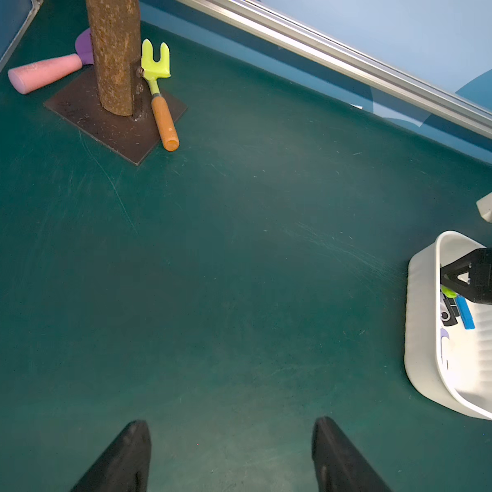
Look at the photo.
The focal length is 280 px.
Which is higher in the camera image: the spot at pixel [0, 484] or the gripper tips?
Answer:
the gripper tips
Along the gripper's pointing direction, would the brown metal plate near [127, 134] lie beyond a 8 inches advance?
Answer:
yes
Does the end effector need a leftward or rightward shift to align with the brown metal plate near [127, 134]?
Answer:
left
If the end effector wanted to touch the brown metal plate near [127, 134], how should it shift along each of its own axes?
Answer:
left: 5.8 inches, up: 2.3 inches, forward: 13.7 inches
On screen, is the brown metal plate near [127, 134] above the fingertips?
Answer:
yes
